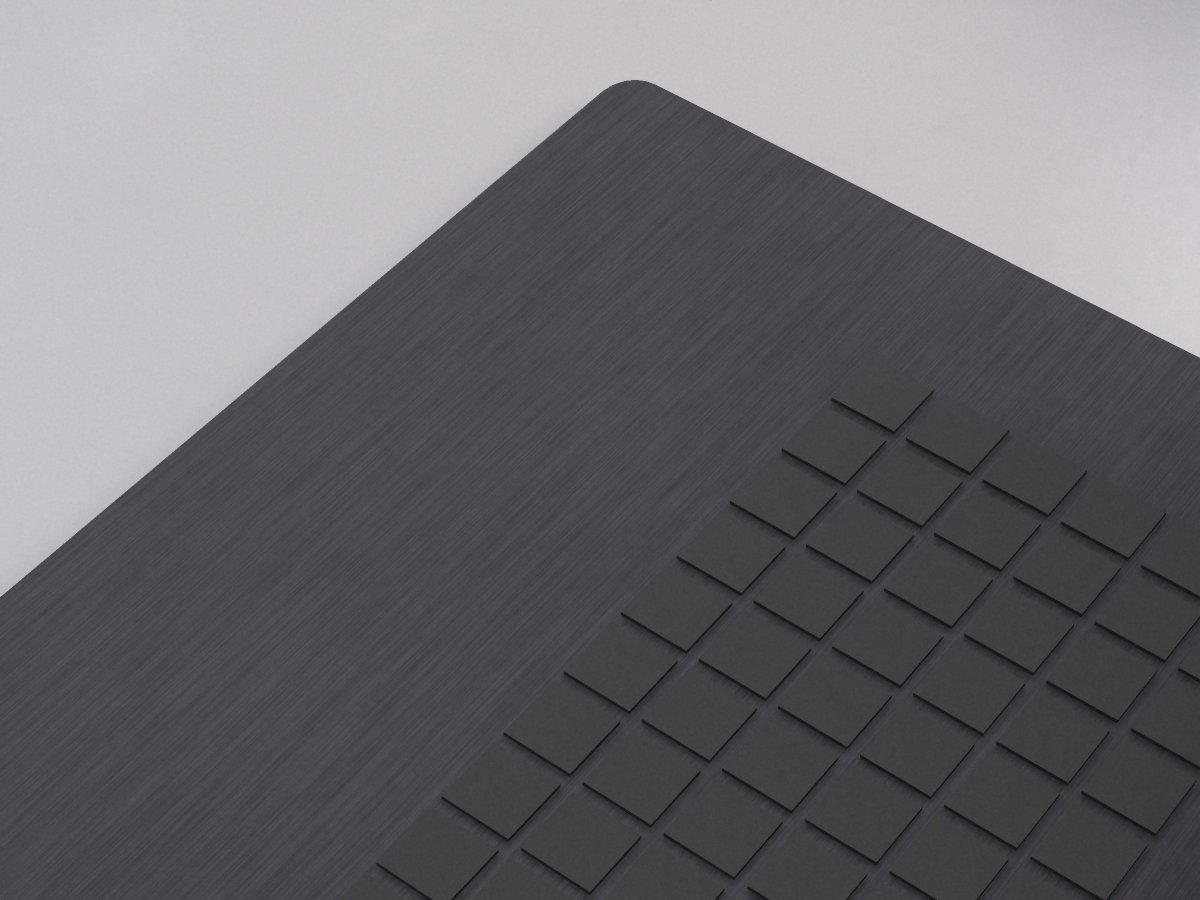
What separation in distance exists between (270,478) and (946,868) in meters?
0.163

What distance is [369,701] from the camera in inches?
21.33

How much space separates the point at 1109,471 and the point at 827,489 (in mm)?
61

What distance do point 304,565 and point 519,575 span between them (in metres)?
0.043

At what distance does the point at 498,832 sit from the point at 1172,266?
0.756 ft

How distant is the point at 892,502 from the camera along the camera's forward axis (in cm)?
58.0

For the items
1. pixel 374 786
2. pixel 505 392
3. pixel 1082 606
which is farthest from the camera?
pixel 505 392

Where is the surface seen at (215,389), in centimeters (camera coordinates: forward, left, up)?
(61.4, 8.4, 1.3)

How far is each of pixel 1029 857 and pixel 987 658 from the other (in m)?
0.047

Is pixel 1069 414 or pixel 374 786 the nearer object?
pixel 374 786

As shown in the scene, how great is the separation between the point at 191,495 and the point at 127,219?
100 mm

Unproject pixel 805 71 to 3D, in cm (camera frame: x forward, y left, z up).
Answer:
(69.5, -5.1, 9.4)

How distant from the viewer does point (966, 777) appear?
534 mm

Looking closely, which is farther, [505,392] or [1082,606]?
[505,392]

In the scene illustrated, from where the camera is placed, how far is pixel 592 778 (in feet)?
1.738

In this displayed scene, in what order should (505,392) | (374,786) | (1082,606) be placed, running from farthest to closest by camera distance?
(505,392) → (1082,606) → (374,786)

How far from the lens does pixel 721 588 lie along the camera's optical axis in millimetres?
564

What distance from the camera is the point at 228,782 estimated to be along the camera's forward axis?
20.77 inches

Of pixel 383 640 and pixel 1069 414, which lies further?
pixel 1069 414

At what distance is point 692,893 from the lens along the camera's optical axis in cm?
51.3

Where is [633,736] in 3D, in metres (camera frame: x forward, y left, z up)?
(0.537, -0.006, -0.055)

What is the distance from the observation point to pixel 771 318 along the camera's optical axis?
618mm

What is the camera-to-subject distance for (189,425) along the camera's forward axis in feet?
1.990
